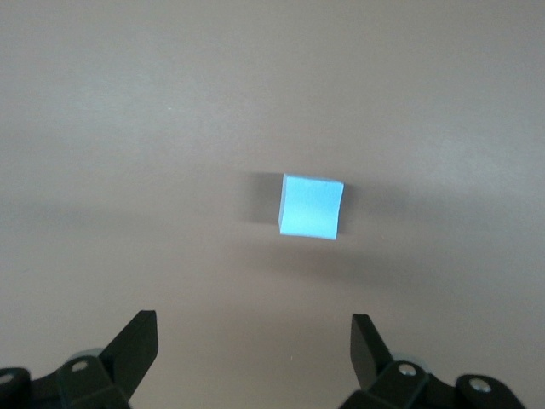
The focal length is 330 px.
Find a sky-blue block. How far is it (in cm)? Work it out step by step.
Location: (311, 200)
Edges: (307, 236), (313, 178)
Size in the image = √((313 - 307)² + (236 - 178)²) = 58 px
Physical size ≈ 6.0 cm
Distance from the camera = focal length × physical size / size in the image = 330 × 6.0 / 58 = 34.1 cm
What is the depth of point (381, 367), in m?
0.115
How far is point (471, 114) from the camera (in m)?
0.387
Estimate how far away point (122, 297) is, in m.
0.413
